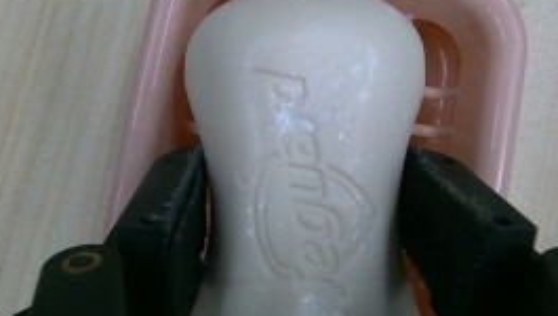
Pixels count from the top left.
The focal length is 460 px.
Prompt: Can you estimate how far the spot at pixel (148, 38) is from the pink soap dish at pixel (156, 17) in inches?
Response: Best guess: 0.2 in.

Prompt: Estimate how far the spot at pixel (462, 93) lies from the spot at pixel (291, 178) in the physical scene. (in inches)
Response: 2.2 in or so.

Prompt: camera to the pink soap dish at pixel (156, 17) distance pls
(in inches)
Response: Approximately 4.1 in.

Prompt: The spot at pixel (53, 62) — depth in inches?
Response: That's 5.4 in.

Prompt: If I'm looking through this camera, how far away is the spot at pixel (392, 11) in inches?
Response: The spot at pixel (392, 11) sits about 3.3 in away.

